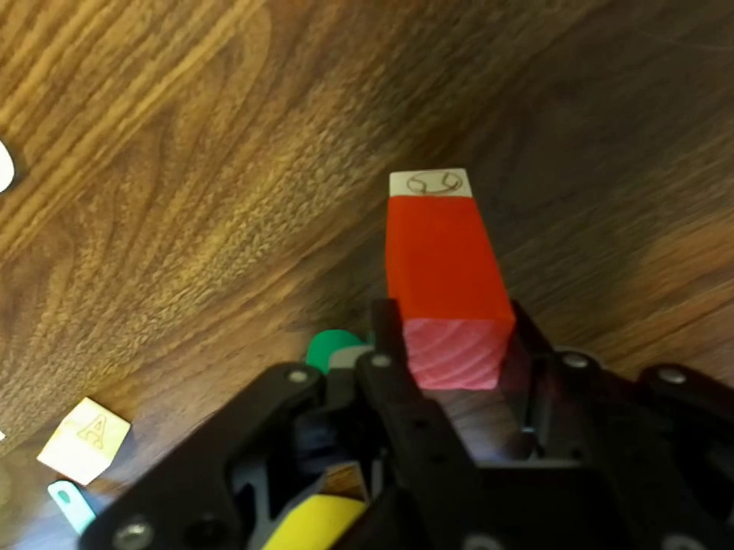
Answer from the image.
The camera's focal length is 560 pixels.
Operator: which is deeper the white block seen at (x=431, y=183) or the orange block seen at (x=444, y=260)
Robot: white block
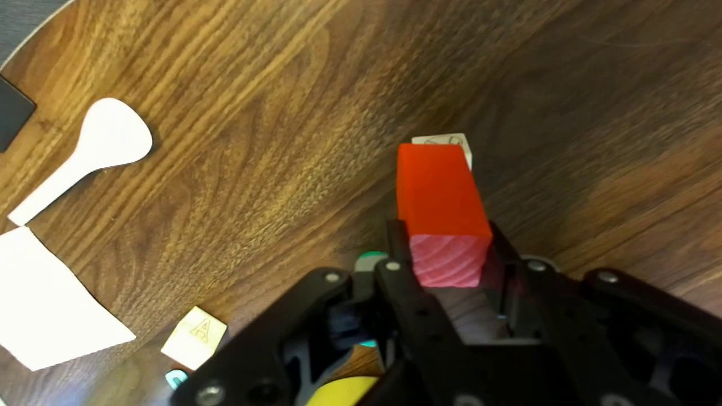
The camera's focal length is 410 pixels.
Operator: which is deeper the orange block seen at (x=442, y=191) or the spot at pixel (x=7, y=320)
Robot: spot at pixel (x=7, y=320)
